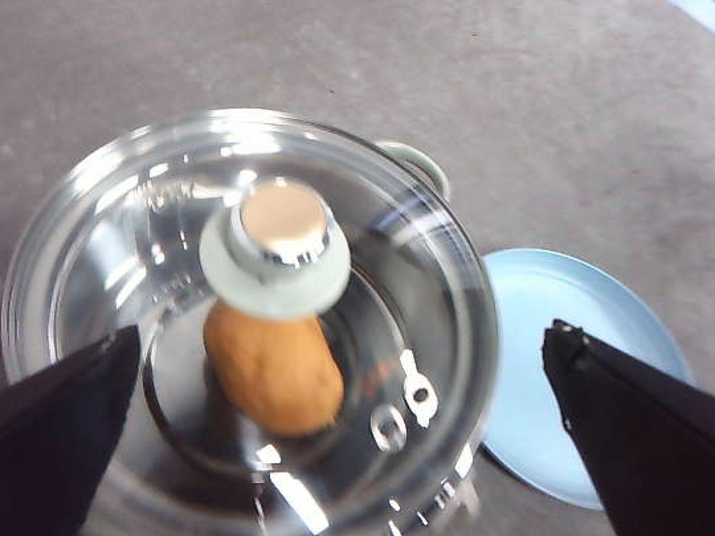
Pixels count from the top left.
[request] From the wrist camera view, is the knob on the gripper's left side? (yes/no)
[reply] Yes
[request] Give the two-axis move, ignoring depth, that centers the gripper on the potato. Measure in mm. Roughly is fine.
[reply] Left by 37 millimeters, then down by 113 millimeters
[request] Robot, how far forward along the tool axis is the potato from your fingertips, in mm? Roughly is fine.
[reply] About 154 millimeters
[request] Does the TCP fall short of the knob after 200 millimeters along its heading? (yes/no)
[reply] No
